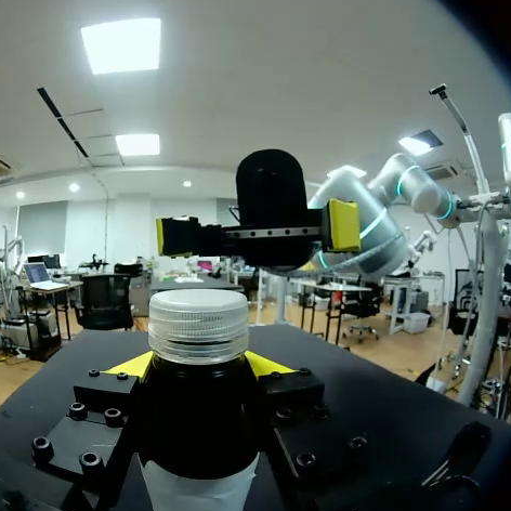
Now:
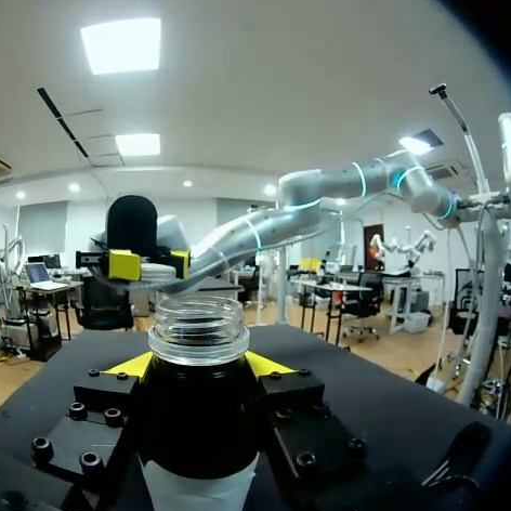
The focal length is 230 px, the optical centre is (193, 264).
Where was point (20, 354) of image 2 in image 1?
[19, 354]
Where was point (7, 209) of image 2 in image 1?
[6, 209]
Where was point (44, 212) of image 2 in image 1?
[44, 212]
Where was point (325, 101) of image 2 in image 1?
[325, 101]
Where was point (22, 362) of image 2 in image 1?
[21, 362]
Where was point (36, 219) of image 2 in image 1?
[36, 219]
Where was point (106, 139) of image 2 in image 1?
[106, 138]
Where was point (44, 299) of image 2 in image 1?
[44, 299]
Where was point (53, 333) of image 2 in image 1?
[53, 333]
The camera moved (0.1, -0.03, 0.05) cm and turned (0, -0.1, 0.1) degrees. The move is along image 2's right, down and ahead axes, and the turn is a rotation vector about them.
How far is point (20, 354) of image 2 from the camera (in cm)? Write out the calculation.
Same point in image 1: (19, 354)
Lens distortion: too large to triangulate
Estimated depth ≈ 169.6 cm
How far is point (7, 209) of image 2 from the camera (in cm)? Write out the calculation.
Same point in image 1: (6, 209)
Lens distortion: too large to triangulate
Estimated depth ≈ 359.9 cm
